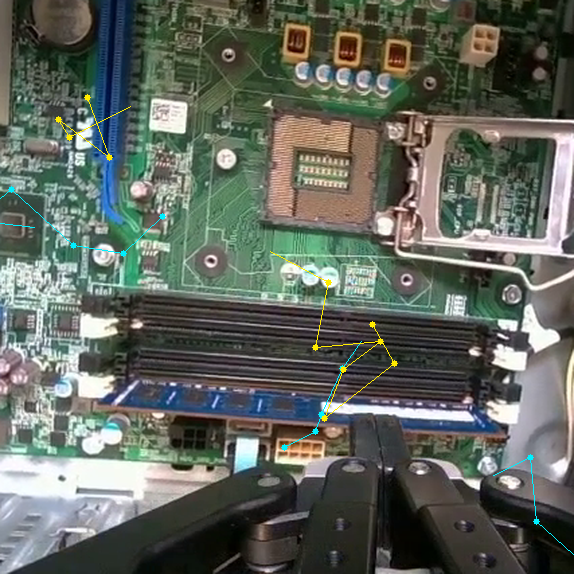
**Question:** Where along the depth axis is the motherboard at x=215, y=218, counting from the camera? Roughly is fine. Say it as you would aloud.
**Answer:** One hundred ninety-eight millimetres

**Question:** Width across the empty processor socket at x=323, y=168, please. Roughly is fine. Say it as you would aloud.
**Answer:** Thirty-nine millimetres

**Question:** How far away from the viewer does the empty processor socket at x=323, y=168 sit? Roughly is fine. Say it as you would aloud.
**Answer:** One hundred ninety-nine millimetres

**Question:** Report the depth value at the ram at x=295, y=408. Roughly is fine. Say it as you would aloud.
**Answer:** One hundred eighty-four millimetres

